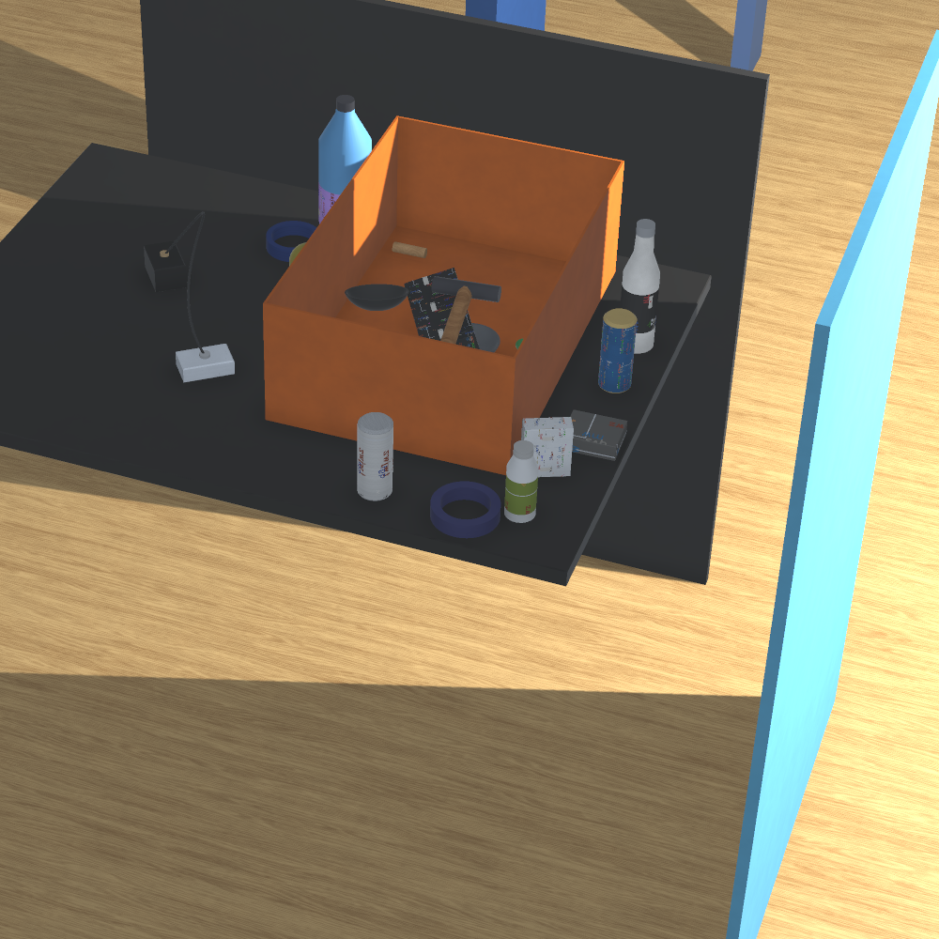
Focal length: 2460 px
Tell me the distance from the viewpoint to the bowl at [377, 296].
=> That's 4.04 metres.
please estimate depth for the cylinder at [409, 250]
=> About 4.21 metres.
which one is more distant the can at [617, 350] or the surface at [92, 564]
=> The surface at [92, 564] is more distant.
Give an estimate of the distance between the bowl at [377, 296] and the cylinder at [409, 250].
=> Close to 0.20 metres.
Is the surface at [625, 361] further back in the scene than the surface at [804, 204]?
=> No.
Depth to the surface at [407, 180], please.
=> Estimated at 4.23 metres.
